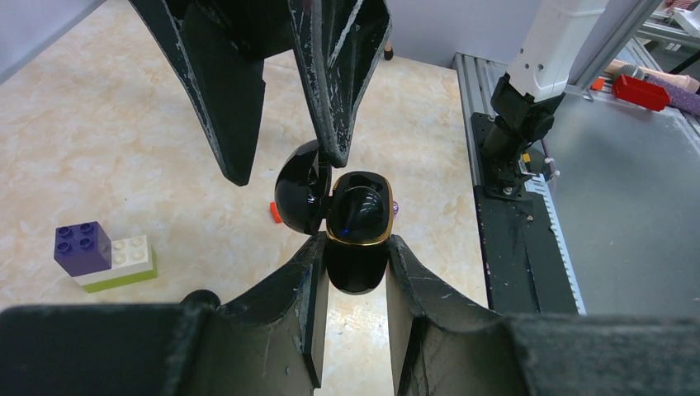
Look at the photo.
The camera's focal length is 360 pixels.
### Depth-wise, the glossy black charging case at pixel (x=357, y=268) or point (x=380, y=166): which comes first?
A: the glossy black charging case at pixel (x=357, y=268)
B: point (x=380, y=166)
A

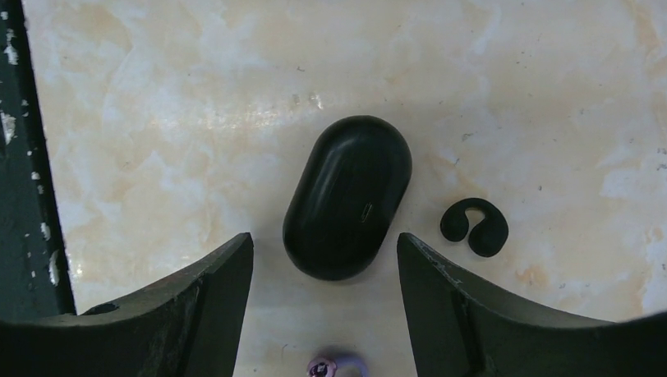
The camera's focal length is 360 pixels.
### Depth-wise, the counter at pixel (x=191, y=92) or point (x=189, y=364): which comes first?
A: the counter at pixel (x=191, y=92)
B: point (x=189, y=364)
B

